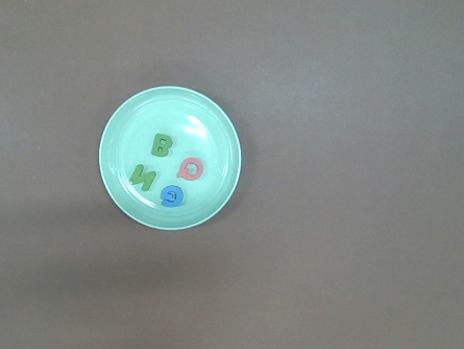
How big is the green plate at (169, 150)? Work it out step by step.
Actual size ≈ 19.8 cm
Edge pixels: (169, 87), (169, 229)
Size in pixels = 229 - 87 = 142 px
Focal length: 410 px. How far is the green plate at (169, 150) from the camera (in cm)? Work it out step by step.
Distance from the camera = focal length * actual size / size in pixels = 410 * 19.8 / 142 = 57.2 cm
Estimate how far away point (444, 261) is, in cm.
59.8
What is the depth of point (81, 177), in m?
0.594
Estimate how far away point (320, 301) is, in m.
0.616
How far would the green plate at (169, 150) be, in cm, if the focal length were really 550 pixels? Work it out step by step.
Distance from the camera = focal length * actual size / size in pixels = 550 * 19.8 / 142 = 76.7 cm
